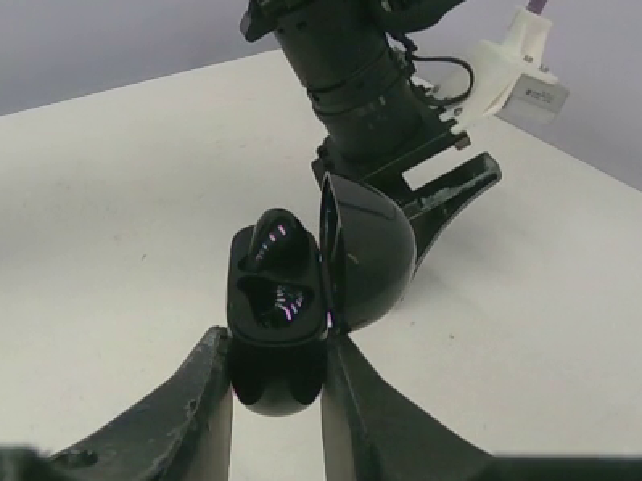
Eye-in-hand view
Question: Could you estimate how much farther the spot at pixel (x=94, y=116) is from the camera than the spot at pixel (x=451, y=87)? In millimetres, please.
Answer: 253

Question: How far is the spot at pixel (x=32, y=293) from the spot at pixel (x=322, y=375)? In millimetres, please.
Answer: 372

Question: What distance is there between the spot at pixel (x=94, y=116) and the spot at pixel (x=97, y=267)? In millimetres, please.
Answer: 249

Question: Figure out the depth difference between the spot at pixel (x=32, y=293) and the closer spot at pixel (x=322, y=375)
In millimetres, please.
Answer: 309

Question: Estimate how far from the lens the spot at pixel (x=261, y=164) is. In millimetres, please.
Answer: 595

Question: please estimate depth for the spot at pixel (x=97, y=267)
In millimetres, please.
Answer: 464

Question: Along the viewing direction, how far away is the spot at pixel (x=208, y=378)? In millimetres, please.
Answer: 107

